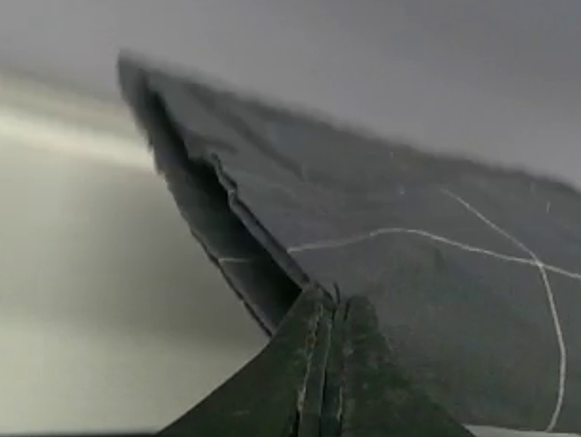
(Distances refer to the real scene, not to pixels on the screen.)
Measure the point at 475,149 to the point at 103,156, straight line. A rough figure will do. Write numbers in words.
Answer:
Thirty-one centimetres
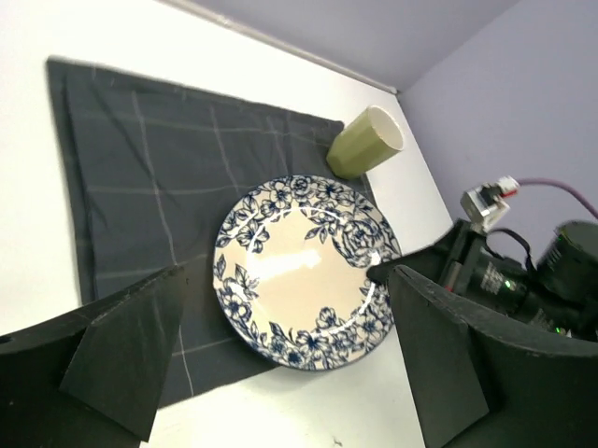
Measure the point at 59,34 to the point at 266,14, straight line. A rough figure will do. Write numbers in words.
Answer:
Thirty-six centimetres
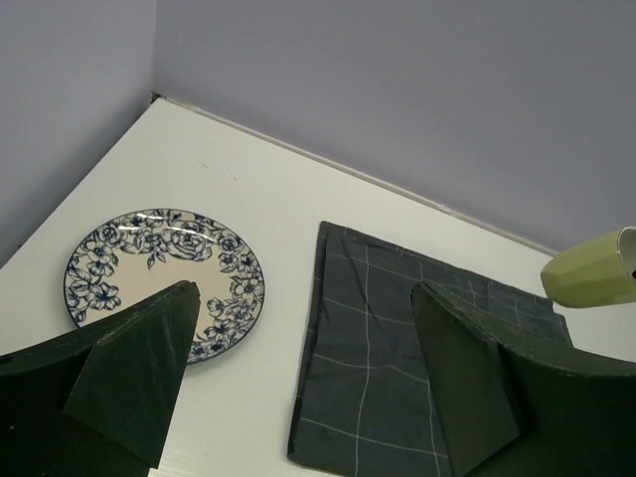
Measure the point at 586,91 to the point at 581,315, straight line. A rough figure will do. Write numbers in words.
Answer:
Forty-one centimetres
